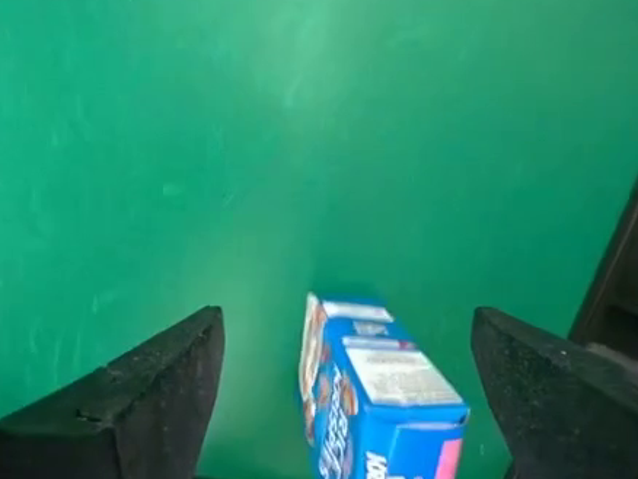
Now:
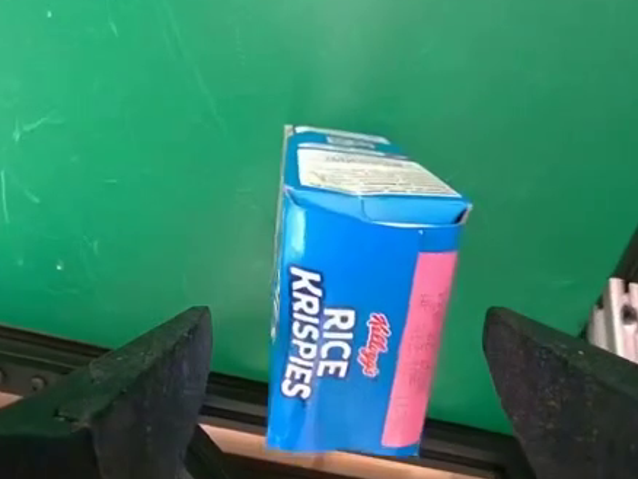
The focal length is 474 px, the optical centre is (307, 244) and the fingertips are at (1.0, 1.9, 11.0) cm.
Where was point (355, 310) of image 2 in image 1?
[405, 477]
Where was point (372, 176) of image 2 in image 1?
[404, 382]
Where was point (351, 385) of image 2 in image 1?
out of view
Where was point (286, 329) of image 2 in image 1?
out of view
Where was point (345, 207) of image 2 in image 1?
[400, 417]
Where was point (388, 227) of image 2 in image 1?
[430, 430]
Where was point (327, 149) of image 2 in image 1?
[362, 345]
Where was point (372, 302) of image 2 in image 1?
[415, 471]
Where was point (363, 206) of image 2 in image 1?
[409, 415]
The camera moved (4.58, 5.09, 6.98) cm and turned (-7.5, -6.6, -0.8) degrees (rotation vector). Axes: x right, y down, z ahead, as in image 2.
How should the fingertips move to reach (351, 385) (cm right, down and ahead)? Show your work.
Same point in image 1: out of view, so can't triangulate
Depth ≈ 10.7 cm
Right of the camera = (x - centre x) × depth / focal length = (351 - 307) × 10.7 / 474 = 1.0 cm
Down from the camera = (y - centre y) × depth / focal length = (385 - 244) × 10.7 / 474 = 3.2 cm
Offset = (right, down, depth) - fingertips = (1.0, 3.2, 10.7) - (1.0, 1.9, 11.0) = (0.0, 1.3, -0.3) cm
Is that point where the fingertips would close? maybe
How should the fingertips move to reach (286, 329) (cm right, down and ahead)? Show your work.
Same point in image 1: out of view, so can't triangulate
Depth ≈ 10.3 cm
Right of the camera = (x - centre x) × depth / focal length = (286 - 307) × 10.3 / 474 = -0.5 cm
Down from the camera = (y - centre y) × depth / focal length = (329 - 244) × 10.3 / 474 = 1.8 cm
Offset = (right, down, depth) - fingertips = (-0.5, 1.8, 10.3) - (1.0, 1.9, 11.0) = (-1.5, -0.1, -0.7) cm
Is that point where the fingertips would close? yes
